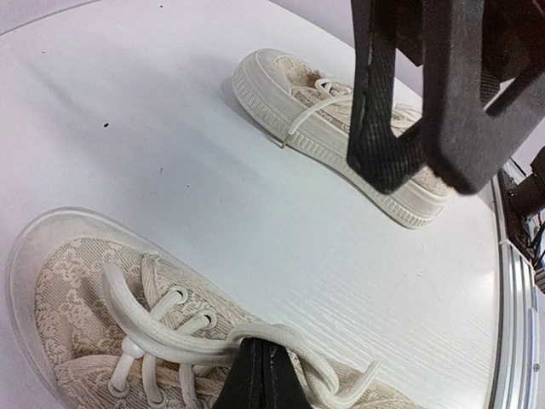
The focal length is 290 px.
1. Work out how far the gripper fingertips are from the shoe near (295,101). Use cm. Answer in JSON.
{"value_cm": 19.8}
